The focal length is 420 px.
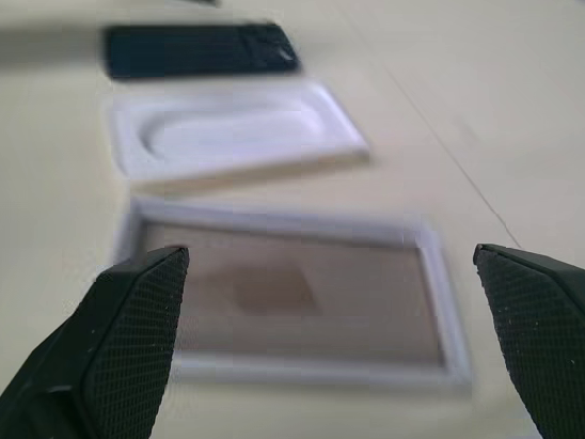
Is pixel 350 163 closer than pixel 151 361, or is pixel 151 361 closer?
pixel 151 361

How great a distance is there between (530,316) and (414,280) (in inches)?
6.81

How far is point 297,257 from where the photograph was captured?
247 mm

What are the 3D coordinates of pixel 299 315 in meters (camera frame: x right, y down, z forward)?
(0.004, 0.051, 0.223)

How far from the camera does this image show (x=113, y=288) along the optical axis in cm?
7.0

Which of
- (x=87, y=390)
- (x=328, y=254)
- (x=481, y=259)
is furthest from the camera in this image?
(x=328, y=254)

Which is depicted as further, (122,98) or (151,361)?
(122,98)

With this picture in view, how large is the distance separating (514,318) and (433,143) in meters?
0.281

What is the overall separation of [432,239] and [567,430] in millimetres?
211

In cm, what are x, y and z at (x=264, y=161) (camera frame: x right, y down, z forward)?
(-2.0, -4.0, 29.7)

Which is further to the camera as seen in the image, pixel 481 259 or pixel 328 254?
pixel 328 254

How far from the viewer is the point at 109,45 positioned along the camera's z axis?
1.165 feet

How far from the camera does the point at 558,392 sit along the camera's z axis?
0.229ft

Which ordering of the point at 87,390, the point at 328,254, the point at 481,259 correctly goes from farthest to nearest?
the point at 328,254, the point at 481,259, the point at 87,390

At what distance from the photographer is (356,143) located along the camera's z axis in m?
0.324

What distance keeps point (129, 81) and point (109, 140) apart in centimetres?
6.9

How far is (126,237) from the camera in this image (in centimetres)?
23.9

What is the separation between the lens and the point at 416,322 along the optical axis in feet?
0.758

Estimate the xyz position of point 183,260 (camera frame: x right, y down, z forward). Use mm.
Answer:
(-26, 10, 101)

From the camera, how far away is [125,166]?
277mm

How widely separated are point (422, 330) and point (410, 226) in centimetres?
7.4

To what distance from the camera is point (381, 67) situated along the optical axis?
41.1cm

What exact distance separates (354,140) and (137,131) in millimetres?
160
